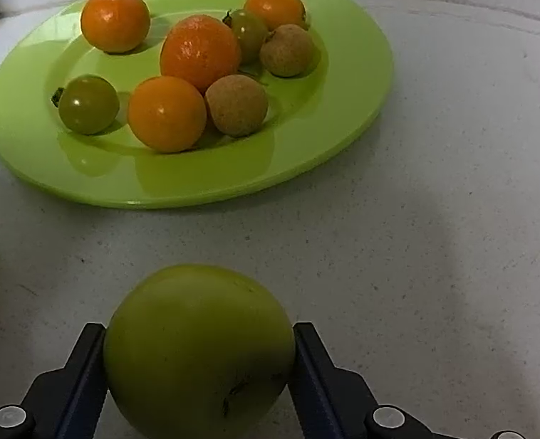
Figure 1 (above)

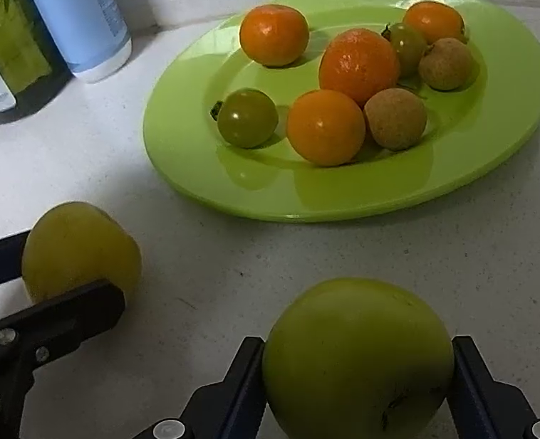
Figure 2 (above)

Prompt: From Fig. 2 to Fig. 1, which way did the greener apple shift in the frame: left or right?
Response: left

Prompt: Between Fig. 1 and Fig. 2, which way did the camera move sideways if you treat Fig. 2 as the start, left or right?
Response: right

